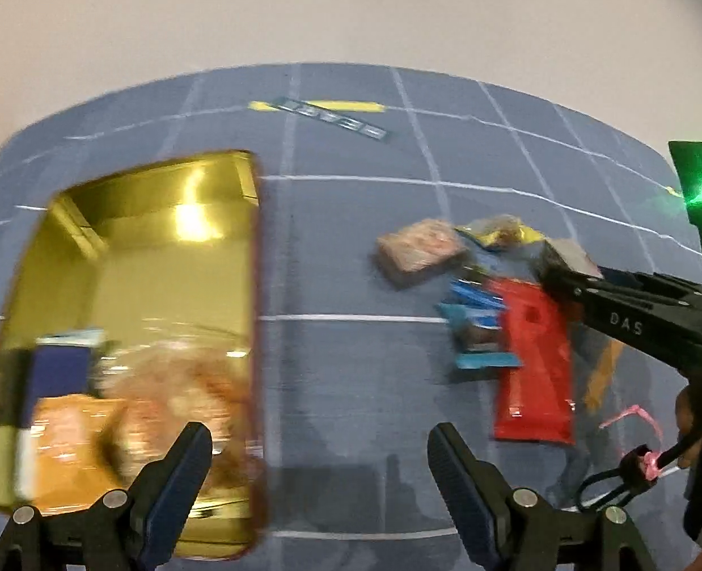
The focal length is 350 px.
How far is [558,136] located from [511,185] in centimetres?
17.8

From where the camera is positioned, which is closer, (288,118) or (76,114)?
(288,118)

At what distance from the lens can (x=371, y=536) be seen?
14.7cm

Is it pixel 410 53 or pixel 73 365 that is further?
pixel 410 53

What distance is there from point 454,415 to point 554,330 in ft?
0.307

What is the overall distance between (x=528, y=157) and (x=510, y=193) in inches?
3.34

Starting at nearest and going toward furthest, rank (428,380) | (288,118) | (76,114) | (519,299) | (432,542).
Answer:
(432,542) < (428,380) < (519,299) < (288,118) < (76,114)

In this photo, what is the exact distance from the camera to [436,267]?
0.716ft

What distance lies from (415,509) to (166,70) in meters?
0.565

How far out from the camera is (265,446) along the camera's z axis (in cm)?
17.0

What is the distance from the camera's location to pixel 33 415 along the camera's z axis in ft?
0.458

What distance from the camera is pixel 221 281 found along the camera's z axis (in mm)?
219

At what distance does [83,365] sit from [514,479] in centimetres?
27.3

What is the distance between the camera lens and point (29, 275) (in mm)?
170

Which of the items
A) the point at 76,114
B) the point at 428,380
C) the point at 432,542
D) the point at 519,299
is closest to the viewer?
the point at 432,542

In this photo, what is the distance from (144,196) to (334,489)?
0.798ft

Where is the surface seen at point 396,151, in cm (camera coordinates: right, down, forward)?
(4.3, -12.5, 30.5)

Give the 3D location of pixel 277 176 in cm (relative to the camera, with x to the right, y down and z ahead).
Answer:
(-5.9, -9.2, 27.7)

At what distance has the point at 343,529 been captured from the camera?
0.488 ft

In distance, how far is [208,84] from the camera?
14.47 inches

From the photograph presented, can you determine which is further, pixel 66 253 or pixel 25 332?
pixel 66 253

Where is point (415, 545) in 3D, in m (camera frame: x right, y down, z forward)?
(0.038, 0.135, 0.145)

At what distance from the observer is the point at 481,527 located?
0.062 meters
